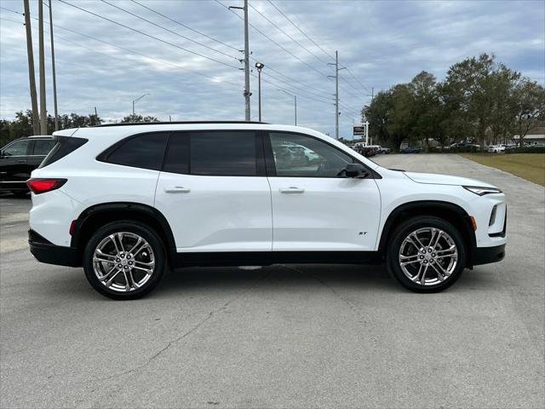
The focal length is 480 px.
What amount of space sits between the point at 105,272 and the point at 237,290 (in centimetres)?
146

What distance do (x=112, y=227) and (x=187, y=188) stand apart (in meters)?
0.89

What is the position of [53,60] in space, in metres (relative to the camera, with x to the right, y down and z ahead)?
(-15.30, -10.02, 33.44)

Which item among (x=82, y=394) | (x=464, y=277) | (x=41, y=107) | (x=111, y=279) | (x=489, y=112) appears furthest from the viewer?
(x=489, y=112)

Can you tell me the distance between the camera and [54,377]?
3447 mm

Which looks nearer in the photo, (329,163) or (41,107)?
(329,163)

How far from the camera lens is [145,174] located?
5.11 m

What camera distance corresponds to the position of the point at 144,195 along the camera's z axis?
5.02m

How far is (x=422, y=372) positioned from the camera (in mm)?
3469

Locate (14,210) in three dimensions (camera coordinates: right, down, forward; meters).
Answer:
(-7.20, 0.18, 13.34)

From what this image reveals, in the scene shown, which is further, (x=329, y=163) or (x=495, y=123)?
(x=495, y=123)

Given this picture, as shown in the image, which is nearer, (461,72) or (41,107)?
(41,107)

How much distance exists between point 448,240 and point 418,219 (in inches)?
15.8

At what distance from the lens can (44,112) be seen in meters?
22.9

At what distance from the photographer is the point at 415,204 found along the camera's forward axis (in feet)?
16.9

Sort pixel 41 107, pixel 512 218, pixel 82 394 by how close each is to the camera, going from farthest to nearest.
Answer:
pixel 41 107, pixel 512 218, pixel 82 394

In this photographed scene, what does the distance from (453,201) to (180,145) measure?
302cm

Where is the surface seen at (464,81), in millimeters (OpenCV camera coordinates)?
(30789, -19730, 76812)

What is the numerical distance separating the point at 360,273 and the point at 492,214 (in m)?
1.78

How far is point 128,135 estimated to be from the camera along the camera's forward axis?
5254mm

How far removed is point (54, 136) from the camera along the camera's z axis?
5.44 m

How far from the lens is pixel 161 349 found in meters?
3.91

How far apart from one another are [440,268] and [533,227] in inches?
222
